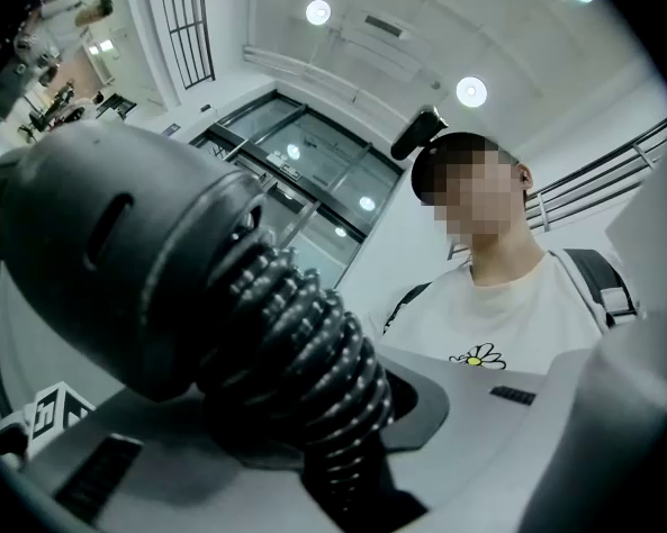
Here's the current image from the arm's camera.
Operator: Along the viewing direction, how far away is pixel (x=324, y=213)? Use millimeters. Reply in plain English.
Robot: The camera sees pixel (x=324, y=213) at a depth of 2651 mm.
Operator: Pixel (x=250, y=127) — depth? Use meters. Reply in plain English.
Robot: Relative to the camera, pixel (x=250, y=127) sits at a depth of 2.637 m.
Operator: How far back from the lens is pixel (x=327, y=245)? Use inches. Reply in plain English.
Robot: Measured from the camera, pixel (x=327, y=245) is 103.5 in away.
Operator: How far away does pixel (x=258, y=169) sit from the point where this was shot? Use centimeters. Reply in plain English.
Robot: Pixel (x=258, y=169) has a depth from the camera of 241.0 cm.
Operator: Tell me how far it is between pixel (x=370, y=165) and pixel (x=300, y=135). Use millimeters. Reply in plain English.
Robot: The segment joining pixel (x=370, y=165) and pixel (x=300, y=135) has a length of 1585 mm.
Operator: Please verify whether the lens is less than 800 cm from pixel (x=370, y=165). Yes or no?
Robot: yes
